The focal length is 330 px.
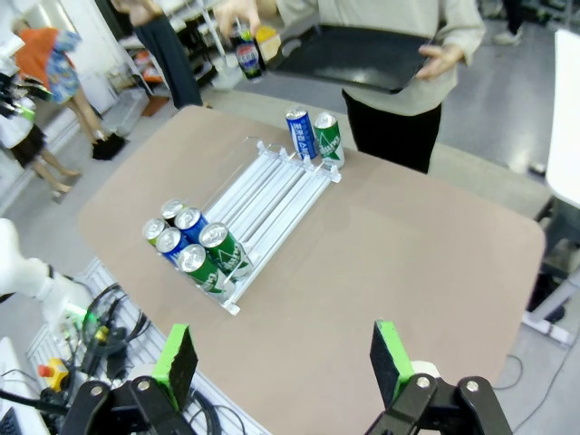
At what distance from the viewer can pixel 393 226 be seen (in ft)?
2.064

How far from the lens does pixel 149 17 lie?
1.897 m

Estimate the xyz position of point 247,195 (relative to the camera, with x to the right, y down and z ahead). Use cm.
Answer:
(-10.0, -7.1, 76.8)

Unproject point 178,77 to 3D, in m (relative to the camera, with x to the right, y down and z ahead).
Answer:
(-0.887, -1.170, 2.322)

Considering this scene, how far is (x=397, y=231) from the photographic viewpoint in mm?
620

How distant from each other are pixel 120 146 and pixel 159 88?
87.3 centimetres

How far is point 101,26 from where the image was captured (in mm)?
2994

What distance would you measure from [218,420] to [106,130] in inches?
119.43

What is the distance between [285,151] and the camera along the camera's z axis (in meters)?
0.789

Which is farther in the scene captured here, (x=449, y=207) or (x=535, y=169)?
(x=535, y=169)

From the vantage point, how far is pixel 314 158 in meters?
0.790

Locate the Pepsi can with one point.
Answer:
(246, 54)

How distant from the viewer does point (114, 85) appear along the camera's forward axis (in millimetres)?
3379

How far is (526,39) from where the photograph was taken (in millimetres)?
2406

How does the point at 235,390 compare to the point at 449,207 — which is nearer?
the point at 235,390

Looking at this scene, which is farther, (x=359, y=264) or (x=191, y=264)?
(x=359, y=264)

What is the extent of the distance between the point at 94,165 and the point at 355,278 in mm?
3131

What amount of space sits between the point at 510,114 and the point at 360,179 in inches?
77.04
